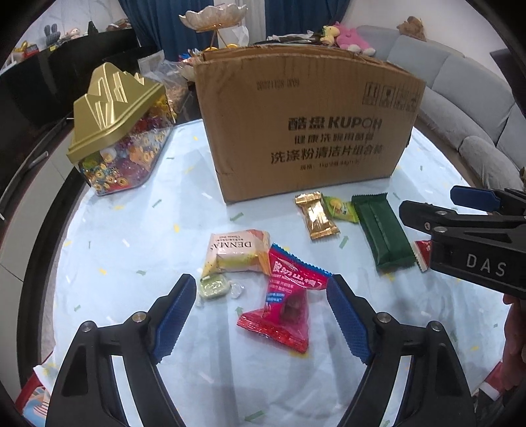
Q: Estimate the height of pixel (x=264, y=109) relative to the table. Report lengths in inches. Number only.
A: 4.1
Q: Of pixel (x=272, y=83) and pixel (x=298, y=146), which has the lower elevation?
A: pixel (x=298, y=146)
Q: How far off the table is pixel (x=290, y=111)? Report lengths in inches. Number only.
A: 4.0
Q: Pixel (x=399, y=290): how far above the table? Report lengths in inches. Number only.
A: 0.0
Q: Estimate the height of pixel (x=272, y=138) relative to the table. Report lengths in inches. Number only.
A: 3.0
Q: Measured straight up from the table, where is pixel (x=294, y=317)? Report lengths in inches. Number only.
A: 0.7
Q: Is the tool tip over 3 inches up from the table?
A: no
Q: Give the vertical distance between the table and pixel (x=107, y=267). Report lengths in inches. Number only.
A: 0.0
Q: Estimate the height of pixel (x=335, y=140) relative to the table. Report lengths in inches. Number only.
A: 2.7
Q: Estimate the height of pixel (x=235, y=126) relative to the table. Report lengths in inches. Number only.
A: 3.7
